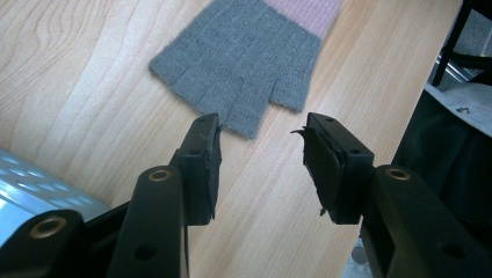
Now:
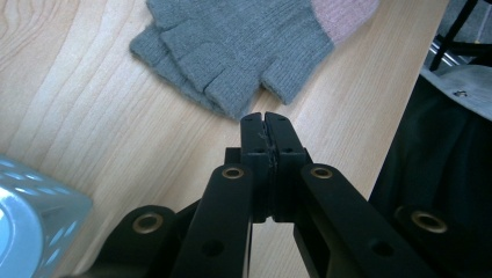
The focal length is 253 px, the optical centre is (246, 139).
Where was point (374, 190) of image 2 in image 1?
hidden
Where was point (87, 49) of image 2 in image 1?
[109, 66]
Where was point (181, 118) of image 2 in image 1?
hidden
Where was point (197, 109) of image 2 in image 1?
hidden
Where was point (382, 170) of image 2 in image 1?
hidden
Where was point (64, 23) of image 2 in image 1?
[89, 42]
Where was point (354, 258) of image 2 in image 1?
on the gripper
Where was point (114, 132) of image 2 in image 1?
[132, 145]
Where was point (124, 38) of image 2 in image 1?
[144, 57]
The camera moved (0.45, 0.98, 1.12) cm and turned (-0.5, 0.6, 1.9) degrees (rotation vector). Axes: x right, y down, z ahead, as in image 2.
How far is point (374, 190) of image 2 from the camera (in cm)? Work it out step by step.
Same point in image 1: hidden, so can't triangulate
Estimated depth ~ 21.5 cm
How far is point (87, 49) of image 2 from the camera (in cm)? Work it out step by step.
Same point in image 1: (109, 66)
Lens distortion: small
Corrected for the turn = (109, 66) rotated by (0.5, -0.6, -1.9) degrees = (103, 68)
Disparity in y = 68 - 49 = 19 px
Pixels from centre = 68 - 139 = -71 px
Depth = (focal length * move down - pixels from centre * move ahead) / disparity = (253 * 0.98 - (-71) * 1.12) / 19 = (247.94 - (-79.52)) / 19 = 327.46 / 19 = 17.2 cm
